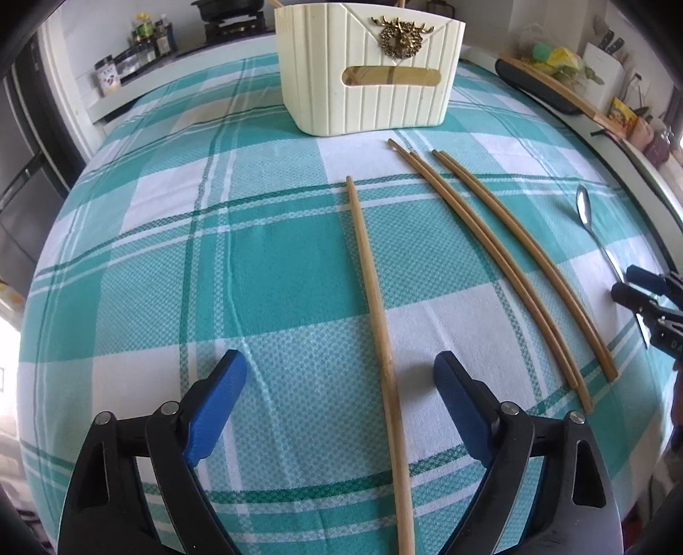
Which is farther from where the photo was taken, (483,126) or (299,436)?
(483,126)

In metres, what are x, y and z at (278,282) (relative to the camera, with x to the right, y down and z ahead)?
(-0.032, 0.000, 0.137)

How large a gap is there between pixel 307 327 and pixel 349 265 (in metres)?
0.042

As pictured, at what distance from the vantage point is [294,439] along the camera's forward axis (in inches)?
3.90

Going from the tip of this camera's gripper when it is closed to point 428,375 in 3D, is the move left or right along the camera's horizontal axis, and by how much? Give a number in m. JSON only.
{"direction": "right", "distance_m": 0.042}

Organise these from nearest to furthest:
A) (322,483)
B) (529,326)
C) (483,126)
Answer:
1. (322,483)
2. (529,326)
3. (483,126)

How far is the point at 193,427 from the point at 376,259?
0.392ft

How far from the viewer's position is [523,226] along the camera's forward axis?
157 millimetres

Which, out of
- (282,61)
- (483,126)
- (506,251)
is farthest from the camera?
(483,126)

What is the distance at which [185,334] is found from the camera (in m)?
0.121

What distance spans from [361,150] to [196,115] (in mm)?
243

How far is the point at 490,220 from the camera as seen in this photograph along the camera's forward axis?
0.164 meters

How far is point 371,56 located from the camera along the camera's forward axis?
0.149 m

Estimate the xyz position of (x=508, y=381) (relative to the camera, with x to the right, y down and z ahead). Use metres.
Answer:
(0.087, 0.051, 0.109)

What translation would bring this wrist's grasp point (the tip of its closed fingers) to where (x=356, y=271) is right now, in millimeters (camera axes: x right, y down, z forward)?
(10, -41, 10)

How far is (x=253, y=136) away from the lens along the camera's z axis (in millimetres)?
214

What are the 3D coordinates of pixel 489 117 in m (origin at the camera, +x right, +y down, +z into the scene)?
(0.205, -0.225, 0.264)

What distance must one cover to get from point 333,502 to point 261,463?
0.036 metres

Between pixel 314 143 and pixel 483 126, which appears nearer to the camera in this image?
pixel 314 143

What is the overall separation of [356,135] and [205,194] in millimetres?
141

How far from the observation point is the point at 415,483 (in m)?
0.088

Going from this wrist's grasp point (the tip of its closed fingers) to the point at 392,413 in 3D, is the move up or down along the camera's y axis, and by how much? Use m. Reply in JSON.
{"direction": "down", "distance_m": 0.023}

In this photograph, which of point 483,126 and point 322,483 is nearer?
point 322,483

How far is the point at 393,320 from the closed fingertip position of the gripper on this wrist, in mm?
32

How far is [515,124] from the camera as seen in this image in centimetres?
26.6

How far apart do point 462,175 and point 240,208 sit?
0.558 ft

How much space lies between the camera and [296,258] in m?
0.145
